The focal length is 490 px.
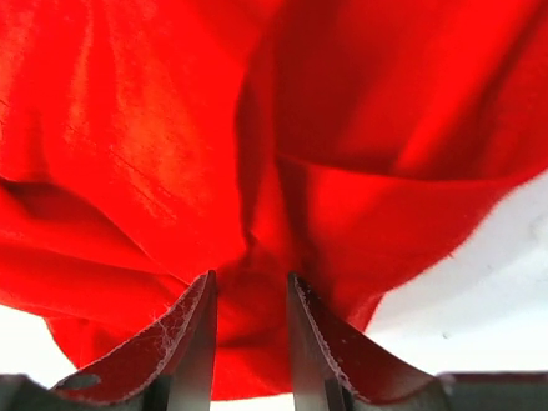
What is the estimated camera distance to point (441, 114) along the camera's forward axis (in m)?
0.115

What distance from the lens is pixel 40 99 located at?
0.149 m

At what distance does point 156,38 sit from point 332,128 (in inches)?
2.00

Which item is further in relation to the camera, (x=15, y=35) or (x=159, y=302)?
(x=159, y=302)

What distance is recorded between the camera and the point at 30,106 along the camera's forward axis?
0.150m

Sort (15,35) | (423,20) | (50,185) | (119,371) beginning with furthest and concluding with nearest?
(50,185) > (15,35) > (423,20) > (119,371)

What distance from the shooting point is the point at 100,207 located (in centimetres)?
16.0

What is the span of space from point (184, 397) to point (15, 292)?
11.2 cm

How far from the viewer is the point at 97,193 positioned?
0.519ft

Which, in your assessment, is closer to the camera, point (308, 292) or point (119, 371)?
point (119, 371)

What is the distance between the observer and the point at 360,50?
119mm

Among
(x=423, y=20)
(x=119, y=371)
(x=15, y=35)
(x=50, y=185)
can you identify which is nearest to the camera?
(x=119, y=371)

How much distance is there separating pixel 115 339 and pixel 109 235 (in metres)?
0.046

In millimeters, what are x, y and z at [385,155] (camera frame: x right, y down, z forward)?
(28, -13, 126)

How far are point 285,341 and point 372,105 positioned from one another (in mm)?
82

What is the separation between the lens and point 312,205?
13.5cm

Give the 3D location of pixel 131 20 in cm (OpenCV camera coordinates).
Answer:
(-3.7, -4.8, 12.7)

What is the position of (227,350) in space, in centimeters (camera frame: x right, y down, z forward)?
(-1.5, 4.8, 16.1)

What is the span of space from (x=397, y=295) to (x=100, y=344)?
11.3 centimetres

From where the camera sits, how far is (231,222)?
0.141 meters

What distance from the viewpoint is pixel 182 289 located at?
6.41 inches
